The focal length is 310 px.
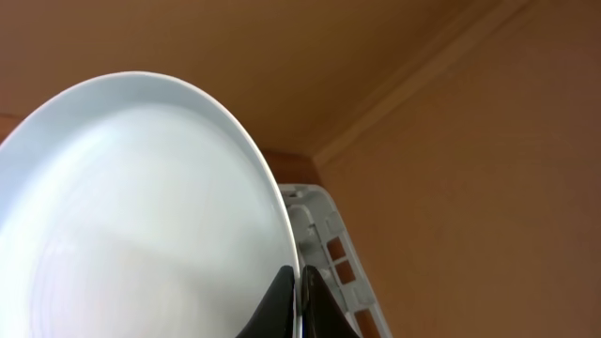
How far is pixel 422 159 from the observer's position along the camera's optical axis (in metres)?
0.459

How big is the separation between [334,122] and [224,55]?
9.90 inches

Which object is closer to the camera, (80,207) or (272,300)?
(272,300)

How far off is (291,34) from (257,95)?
0.101 m

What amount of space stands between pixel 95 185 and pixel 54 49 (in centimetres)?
19.7

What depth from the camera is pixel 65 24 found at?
0.250 metres

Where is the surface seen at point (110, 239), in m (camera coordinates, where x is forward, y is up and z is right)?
(0.149, -0.035, -0.092)

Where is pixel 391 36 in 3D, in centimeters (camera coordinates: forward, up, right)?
(39.6, 17.3, 12.2)

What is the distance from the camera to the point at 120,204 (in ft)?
0.483

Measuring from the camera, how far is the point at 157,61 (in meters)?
0.312

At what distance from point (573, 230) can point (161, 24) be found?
498 millimetres

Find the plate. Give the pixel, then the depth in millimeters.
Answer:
(141, 216), 145 millimeters

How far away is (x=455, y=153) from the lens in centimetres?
43.2

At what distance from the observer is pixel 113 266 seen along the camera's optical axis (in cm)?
14.7

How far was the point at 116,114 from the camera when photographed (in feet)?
0.467

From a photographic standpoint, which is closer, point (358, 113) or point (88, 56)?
point (88, 56)

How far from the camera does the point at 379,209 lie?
488 mm

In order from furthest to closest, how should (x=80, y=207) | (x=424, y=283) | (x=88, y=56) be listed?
(x=424, y=283) → (x=88, y=56) → (x=80, y=207)
